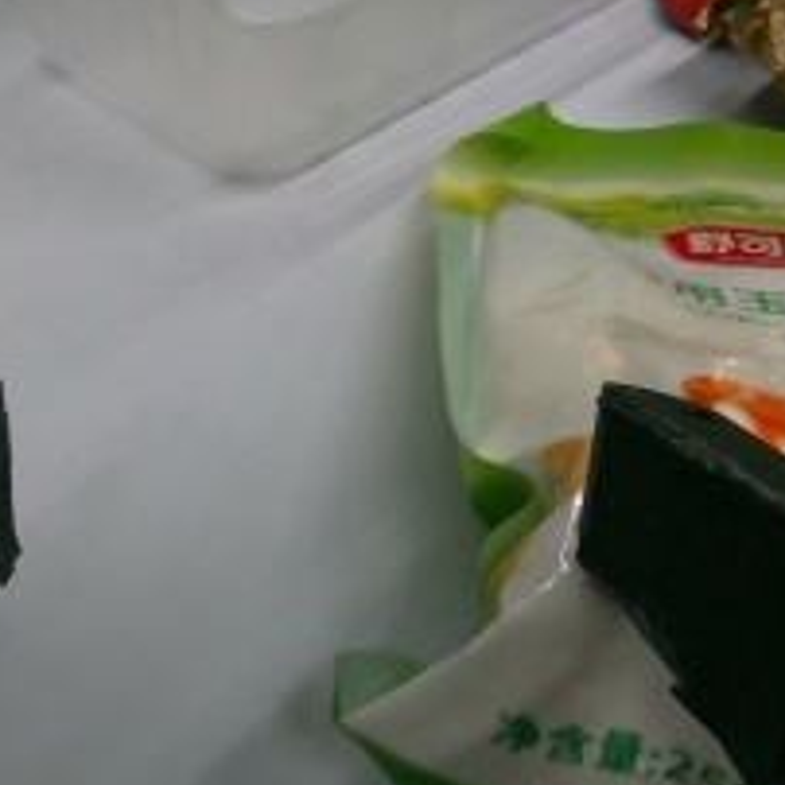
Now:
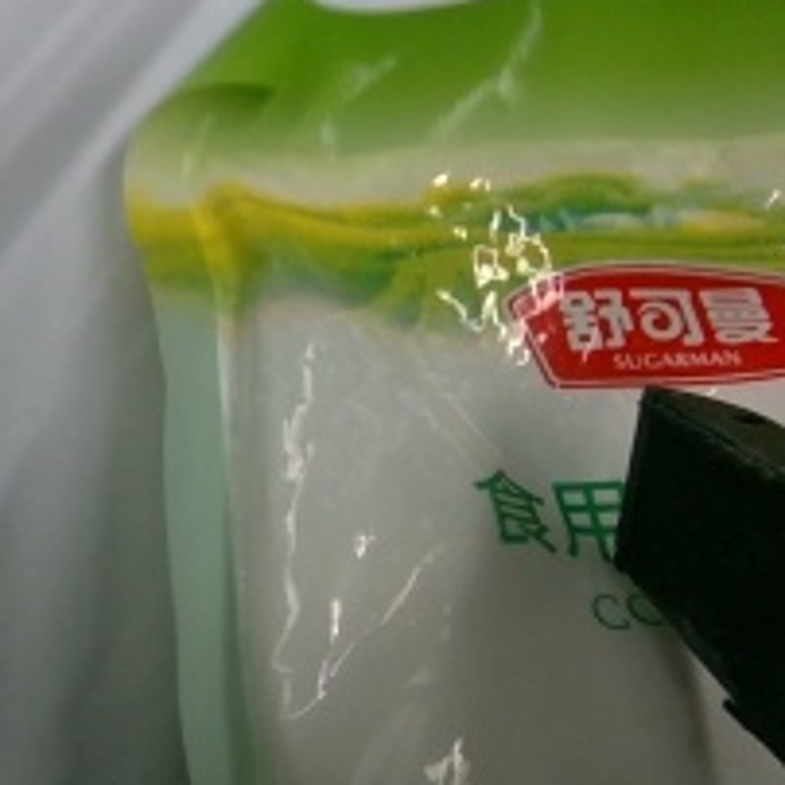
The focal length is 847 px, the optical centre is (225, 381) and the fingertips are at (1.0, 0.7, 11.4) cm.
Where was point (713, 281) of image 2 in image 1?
out of view
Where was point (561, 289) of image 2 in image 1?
[690, 230]
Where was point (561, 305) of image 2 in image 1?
[689, 235]
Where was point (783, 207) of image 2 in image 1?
out of view
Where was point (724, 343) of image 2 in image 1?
out of view
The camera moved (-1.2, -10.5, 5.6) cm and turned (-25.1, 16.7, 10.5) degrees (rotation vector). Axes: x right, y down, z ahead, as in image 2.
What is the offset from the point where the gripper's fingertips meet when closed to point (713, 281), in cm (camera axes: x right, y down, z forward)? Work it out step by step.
In image 1: out of view, so can't triangulate
Depth by eye ≈ 11.3 cm
Right of the camera = (x − centre x) × depth ÷ focal length = (713 − 225) × 11.3 ÷ 847 = 6.5 cm
Down from the camera = (y − centre y) × depth ÷ focal length = (281 − 381) × 11.3 ÷ 847 = -1.3 cm
Offset = (right, down, depth) − fingertips = (6.5, -1.3, 11.3) − (1.0, 0.7, 11.4) = (5.5, -2.0, -0.1) cm
Between the fingers? no
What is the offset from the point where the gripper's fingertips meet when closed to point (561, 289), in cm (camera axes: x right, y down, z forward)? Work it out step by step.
In image 1: (690, 230)
Lens distortion: small
With the camera's turn undone = (690, 230) rotated by (25.1, -16.7, -10.5) degrees = (393, -245)
Disparity in y = -245 − 289 = -534 px
Pixels from centre = -245 − 381 = -626 px
Depth = (focal length × move down − pixels from centre × move ahead) ÷ disparity = (847 × (-10.5) − (-626) × 5.6) ÷ (-534) = (-8893.5 − (-3505.6)) ÷ (-534) = -5387.9 ÷ (-534) = 10.1 cm
Right of the camera = (x − centre x) × depth ÷ focal length = (561 − 225) × 10.1 ÷ 847 = 4.0 cm
Down from the camera = (y − centre y) × depth ÷ focal length = (289 − 381) × 10.1 ÷ 847 = -1.1 cm
Offset = (right, down, depth) − fingertips = (4.0, -1.1, 10.1) − (1.0, 0.7, 11.4) = (3.0, -1.8, -1.3) cm
Between the fingers? no
